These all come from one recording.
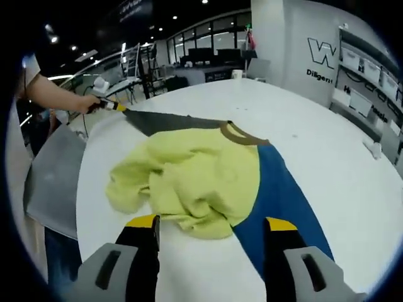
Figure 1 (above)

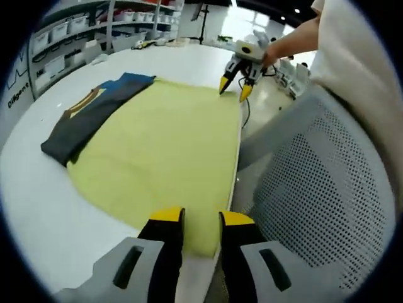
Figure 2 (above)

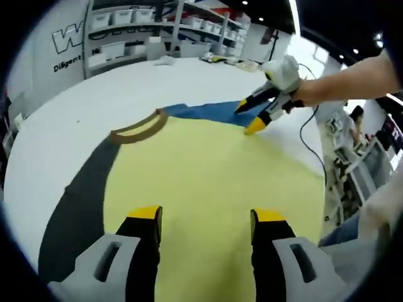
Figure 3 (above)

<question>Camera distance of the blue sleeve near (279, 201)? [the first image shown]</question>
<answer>It's 7.4 inches away.</answer>
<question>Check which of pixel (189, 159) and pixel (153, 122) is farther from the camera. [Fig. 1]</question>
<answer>I'd go with pixel (153, 122).</answer>
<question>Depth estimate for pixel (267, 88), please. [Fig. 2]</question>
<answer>Around 126.8 inches.</answer>
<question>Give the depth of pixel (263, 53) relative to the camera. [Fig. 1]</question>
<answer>Roughly 68.3 inches.</answer>
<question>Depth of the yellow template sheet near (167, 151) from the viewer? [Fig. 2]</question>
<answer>I'd estimate 7.4 inches.</answer>
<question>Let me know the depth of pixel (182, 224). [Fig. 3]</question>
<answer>Roughly 5.7 inches from the viewpoint.</answer>
